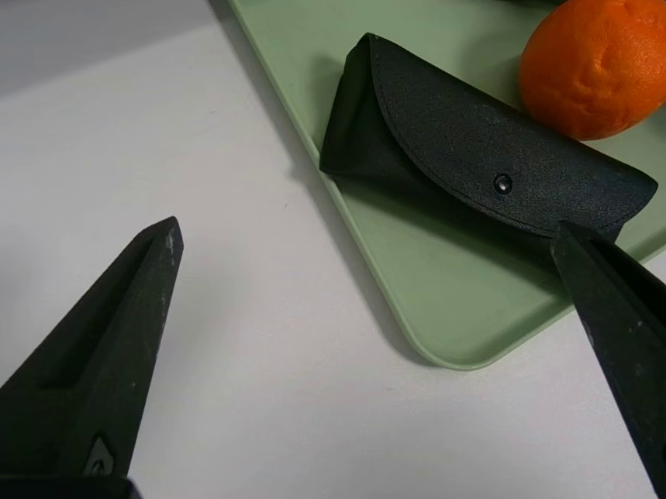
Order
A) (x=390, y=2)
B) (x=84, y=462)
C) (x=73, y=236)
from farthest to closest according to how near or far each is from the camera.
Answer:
(x=390, y=2), (x=73, y=236), (x=84, y=462)

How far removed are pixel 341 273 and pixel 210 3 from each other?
162mm

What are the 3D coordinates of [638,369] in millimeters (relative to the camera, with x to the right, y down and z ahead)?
(55, 22, 90)

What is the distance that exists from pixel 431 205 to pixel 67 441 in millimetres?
202

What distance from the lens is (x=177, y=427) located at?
0.738ft

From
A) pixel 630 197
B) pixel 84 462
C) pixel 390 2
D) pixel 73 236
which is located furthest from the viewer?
pixel 390 2

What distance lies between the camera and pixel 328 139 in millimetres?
248

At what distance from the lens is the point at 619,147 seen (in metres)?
0.31

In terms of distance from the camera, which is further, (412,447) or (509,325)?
(509,325)

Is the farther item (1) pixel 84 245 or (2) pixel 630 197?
(2) pixel 630 197

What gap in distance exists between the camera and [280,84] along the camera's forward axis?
25.5 centimetres

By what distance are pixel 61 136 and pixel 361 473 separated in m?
0.22

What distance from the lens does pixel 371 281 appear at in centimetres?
25.9

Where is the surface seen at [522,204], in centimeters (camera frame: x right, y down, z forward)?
(9.0, -2.2, 23.9)

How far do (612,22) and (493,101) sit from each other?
6.3cm

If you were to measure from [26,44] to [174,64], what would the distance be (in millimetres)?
70

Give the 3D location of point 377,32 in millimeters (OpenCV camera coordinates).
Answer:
(26, -124, 284)

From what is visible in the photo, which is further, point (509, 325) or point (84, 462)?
point (509, 325)

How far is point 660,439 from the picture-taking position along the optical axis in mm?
85

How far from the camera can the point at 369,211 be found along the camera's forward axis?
262mm

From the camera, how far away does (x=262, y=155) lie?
258 millimetres

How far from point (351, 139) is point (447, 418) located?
14.7 centimetres

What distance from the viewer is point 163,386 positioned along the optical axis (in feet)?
0.74
